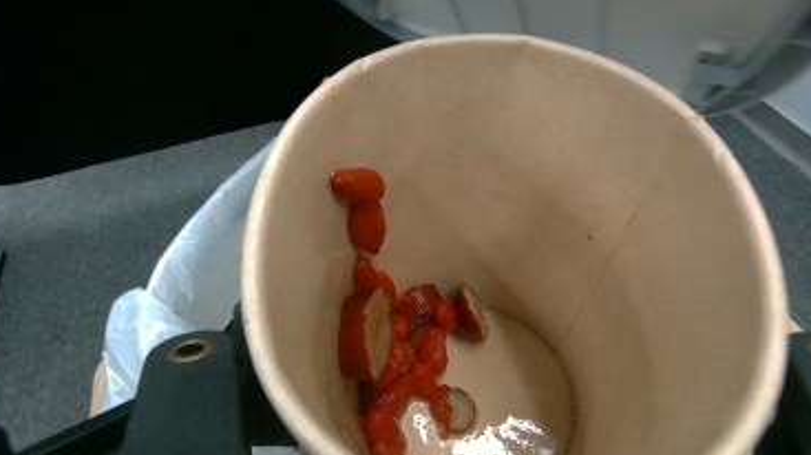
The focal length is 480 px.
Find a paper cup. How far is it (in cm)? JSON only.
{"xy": [573, 204], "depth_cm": 11.9}
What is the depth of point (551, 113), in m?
0.101
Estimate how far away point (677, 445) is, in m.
0.068
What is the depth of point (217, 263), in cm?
20.1
